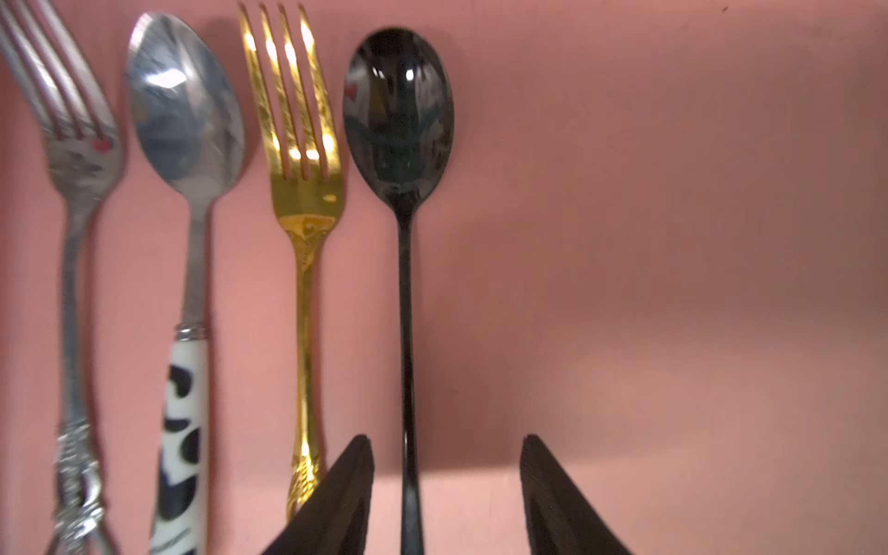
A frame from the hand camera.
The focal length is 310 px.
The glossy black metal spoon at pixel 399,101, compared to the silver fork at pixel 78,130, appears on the right side in the image.
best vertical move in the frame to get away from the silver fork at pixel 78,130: down
